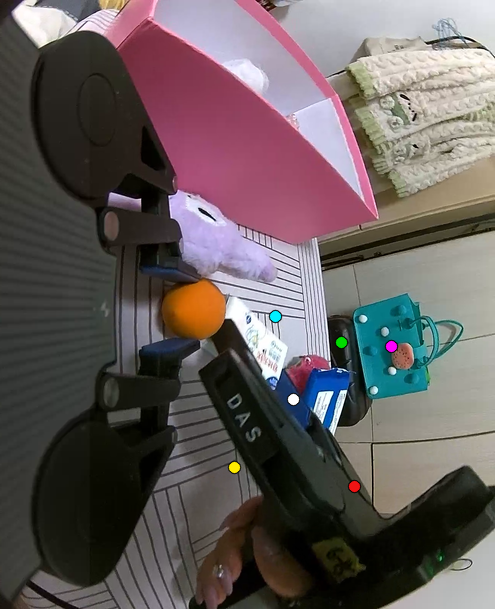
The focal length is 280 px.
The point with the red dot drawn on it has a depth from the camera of 14 centimetres.
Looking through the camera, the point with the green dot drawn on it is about 83 centimetres away.
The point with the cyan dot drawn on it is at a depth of 28 centimetres.
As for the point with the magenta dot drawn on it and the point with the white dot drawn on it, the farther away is the point with the magenta dot drawn on it.
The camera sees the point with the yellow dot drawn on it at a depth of 20 centimetres.
